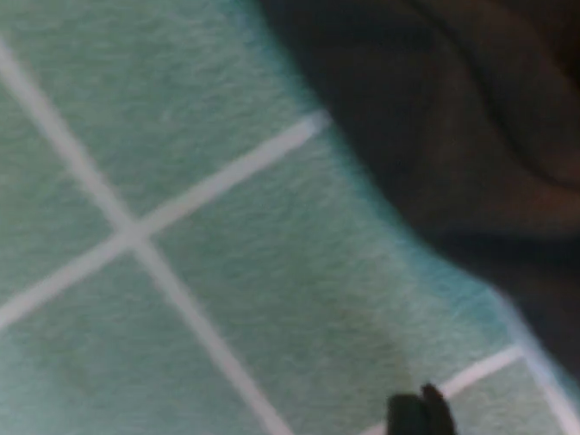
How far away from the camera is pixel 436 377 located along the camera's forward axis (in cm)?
12.8

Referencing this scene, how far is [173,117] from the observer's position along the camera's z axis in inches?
4.40

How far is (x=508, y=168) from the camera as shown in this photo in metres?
0.115

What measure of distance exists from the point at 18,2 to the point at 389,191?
56 mm

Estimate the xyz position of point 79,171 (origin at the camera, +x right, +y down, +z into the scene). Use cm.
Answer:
(-2.9, -0.6, 11.3)

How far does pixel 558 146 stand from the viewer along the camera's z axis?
0.375 feet

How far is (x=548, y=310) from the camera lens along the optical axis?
4.84 inches

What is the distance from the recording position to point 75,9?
0.349 feet

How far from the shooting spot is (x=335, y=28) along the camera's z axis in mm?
110

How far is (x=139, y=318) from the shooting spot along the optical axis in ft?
0.396

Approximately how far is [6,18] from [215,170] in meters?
0.033

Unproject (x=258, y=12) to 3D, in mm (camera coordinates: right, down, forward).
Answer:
(-4, -28, 108)

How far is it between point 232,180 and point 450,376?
0.049 m

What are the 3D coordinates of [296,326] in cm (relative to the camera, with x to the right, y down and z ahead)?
(0.1, 1.7, 12.3)

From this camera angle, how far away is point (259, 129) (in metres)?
0.113

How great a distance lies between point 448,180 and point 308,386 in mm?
41

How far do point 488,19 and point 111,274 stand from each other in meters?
0.066

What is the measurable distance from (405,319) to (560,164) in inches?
1.33
